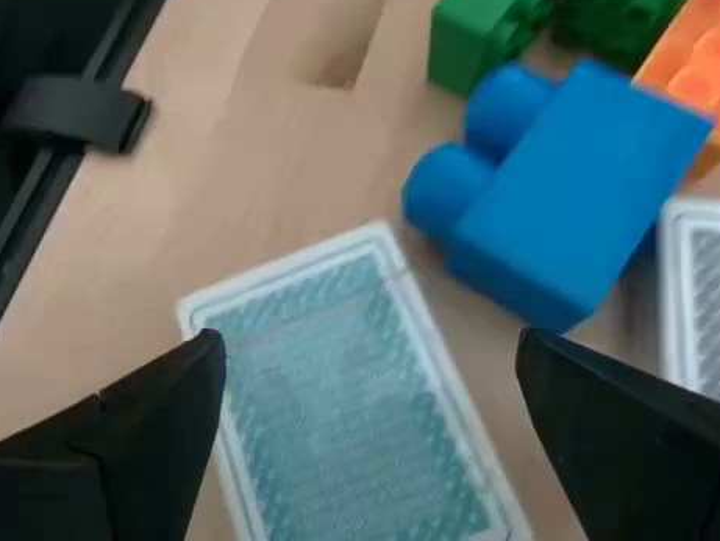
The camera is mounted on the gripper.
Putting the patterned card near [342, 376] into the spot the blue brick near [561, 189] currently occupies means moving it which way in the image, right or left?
right
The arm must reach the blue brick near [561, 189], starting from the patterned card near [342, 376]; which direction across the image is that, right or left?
right
